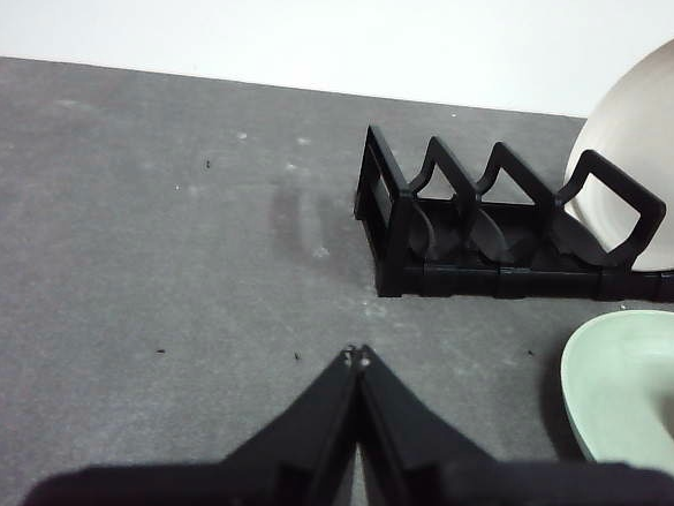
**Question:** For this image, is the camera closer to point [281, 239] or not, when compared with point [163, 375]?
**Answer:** nope

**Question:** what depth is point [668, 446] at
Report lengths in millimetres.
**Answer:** 267

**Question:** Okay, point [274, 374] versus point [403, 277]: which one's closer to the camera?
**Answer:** point [274, 374]

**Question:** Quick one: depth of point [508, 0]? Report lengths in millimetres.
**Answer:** 699

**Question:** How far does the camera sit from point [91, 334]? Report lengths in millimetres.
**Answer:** 290

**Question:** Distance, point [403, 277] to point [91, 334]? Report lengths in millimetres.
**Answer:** 191

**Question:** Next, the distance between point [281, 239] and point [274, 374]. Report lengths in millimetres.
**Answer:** 136

